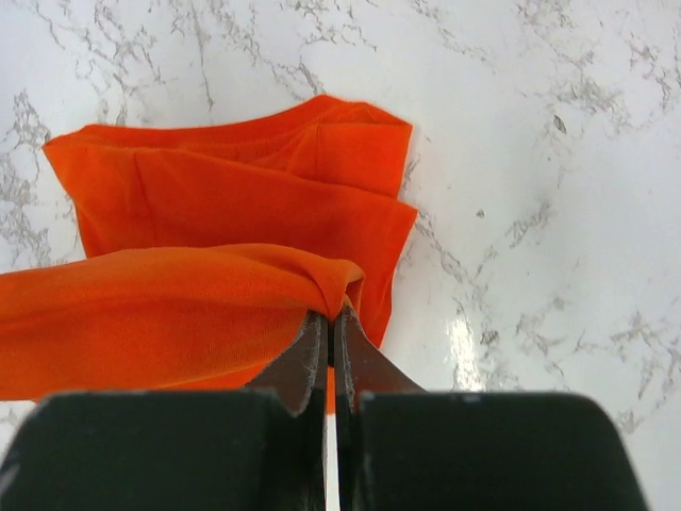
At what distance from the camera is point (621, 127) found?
274mm

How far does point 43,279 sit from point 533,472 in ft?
0.542

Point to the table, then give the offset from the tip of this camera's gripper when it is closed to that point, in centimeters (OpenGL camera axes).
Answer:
(553, 213), offset (14.5, 4.9, -12.6)

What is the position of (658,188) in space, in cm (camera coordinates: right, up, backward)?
(20.8, 4.4, -26.8)

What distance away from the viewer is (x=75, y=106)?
32.3cm

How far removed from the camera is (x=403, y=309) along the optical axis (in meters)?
0.281

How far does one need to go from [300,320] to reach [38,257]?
0.904ft

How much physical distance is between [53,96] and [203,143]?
0.453 ft

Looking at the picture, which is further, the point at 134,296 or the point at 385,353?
the point at 385,353

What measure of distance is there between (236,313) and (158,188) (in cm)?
17.6

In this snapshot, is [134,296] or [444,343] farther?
[444,343]

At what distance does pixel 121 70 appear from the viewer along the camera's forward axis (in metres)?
0.321

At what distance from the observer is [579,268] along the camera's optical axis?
0.885 ft

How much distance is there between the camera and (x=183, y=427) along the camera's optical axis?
32 mm

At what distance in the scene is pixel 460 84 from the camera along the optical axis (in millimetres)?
289

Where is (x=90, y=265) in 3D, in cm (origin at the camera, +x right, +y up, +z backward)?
(-8.7, -0.3, -14.6)

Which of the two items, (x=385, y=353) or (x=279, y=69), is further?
(x=279, y=69)

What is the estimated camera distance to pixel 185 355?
0.145m
